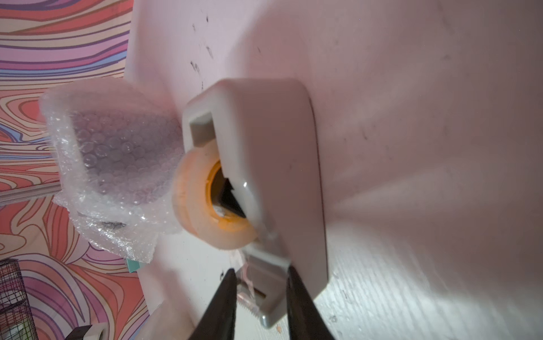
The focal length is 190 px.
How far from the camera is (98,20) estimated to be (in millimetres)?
285

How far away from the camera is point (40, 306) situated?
605 millimetres

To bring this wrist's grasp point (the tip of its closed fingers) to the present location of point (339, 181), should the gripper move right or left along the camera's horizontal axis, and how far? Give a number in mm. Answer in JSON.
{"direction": "right", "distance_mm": 39}

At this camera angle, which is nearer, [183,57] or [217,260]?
[183,57]

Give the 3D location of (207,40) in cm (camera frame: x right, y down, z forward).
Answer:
(-4.7, -9.8, 15.5)

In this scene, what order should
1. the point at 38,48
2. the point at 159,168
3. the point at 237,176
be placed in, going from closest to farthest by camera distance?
the point at 237,176
the point at 159,168
the point at 38,48

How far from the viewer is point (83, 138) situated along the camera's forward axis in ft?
0.53

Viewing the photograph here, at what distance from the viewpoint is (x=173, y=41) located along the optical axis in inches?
7.82

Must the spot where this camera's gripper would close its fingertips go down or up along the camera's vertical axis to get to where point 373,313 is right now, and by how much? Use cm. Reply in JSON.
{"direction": "down", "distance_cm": 2.1}

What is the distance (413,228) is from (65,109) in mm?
260

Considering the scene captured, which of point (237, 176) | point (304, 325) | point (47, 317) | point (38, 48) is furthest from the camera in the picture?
point (47, 317)

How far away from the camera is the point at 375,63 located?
0.257ft

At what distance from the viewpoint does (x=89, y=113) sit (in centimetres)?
16.8

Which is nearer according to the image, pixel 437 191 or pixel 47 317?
pixel 437 191

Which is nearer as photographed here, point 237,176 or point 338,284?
point 237,176

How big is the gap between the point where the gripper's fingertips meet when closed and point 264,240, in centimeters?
1.8

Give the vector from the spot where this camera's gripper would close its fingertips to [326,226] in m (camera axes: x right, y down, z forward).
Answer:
(0.036, -0.019, 0.018)

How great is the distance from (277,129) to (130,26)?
1.182ft

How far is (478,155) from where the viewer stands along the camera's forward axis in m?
0.06

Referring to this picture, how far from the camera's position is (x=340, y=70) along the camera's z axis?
88mm

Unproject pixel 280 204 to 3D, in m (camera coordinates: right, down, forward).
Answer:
(0.007, 0.015, 0.092)

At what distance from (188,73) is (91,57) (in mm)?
283

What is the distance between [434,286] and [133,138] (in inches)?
9.14

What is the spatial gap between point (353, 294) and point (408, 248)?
0.141 ft

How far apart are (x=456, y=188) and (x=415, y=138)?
0.02 m

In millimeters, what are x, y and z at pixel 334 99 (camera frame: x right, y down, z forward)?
(34, -32, 93)

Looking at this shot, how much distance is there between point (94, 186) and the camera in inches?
6.08
